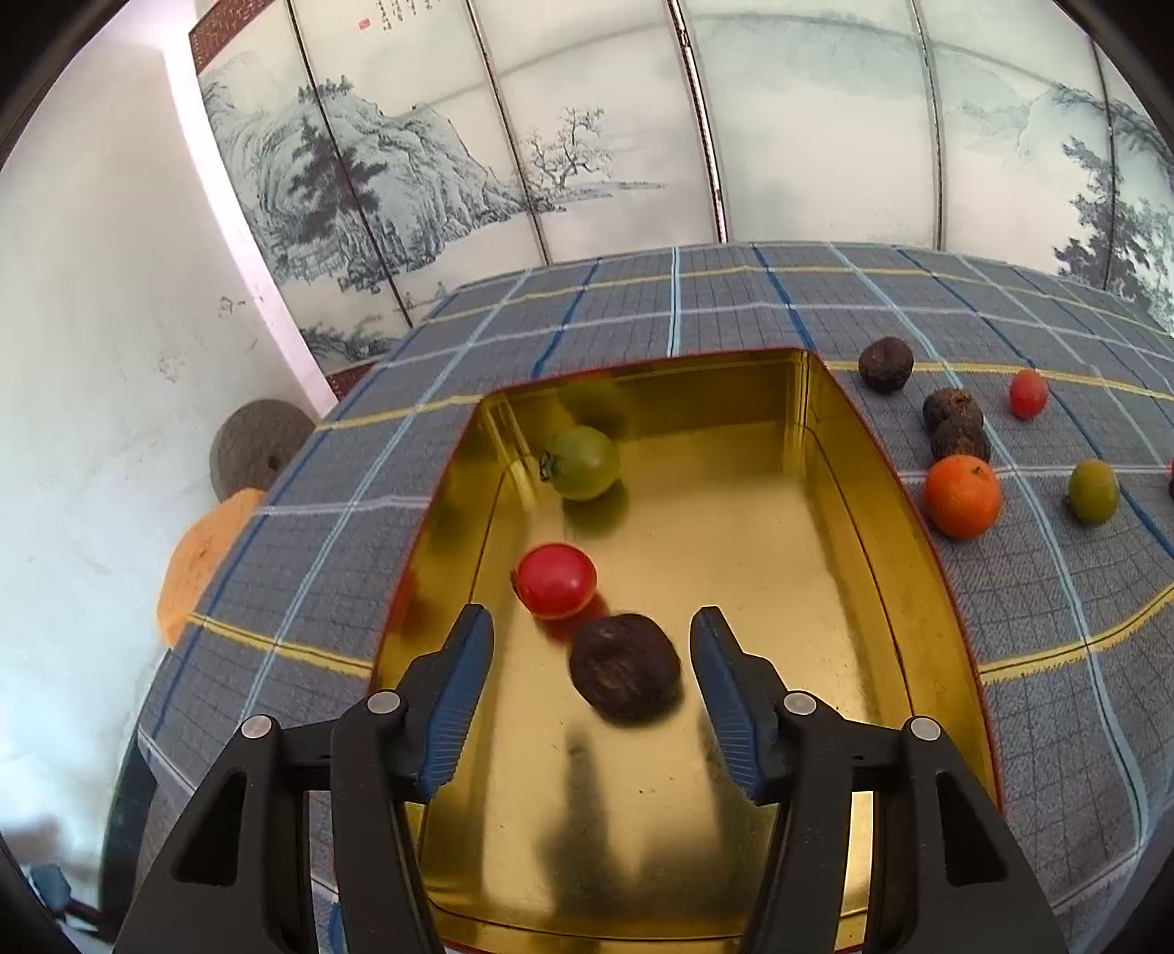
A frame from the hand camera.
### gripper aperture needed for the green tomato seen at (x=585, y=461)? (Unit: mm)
approximately 38 millimetres

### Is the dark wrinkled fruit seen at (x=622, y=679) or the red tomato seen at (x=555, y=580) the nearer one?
the dark wrinkled fruit

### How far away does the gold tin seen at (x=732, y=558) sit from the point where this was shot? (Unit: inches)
approximately 7.2 inches

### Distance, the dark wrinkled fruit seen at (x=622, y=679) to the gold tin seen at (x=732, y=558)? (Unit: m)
approximately 0.076 metres

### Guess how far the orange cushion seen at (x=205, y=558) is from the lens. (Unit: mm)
approximately 574 millimetres

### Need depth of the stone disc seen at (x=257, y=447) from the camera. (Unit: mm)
approximately 1196 millimetres

